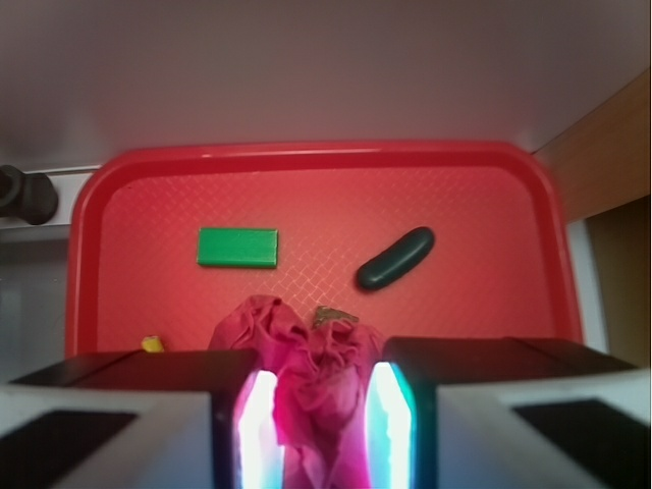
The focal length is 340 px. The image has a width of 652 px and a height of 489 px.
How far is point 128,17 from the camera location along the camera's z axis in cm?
16.8

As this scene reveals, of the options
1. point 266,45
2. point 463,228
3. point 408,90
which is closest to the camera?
point 266,45

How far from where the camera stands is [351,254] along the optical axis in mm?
283

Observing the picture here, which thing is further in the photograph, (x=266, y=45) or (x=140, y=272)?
(x=140, y=272)

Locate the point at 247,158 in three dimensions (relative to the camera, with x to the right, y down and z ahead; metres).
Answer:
(-0.053, -0.077, 0.282)

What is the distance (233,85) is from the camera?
0.734ft

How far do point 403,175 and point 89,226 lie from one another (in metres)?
0.27

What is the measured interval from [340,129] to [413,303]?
15.6cm

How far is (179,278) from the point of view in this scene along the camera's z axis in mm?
270

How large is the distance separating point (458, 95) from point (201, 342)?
27.3 cm

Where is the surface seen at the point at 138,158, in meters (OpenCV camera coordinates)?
(-0.142, -0.075, 0.272)

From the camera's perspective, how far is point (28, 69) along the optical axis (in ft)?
0.62

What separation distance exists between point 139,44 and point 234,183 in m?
0.13

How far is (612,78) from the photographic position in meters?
0.22

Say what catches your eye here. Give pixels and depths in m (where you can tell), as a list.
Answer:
- red paper (305, 378)
- orange-red tray (469, 306): 0.281 m

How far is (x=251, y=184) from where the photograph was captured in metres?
0.29

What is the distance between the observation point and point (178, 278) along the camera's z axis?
26.9cm

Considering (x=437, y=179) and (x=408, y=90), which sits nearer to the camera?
(x=408, y=90)
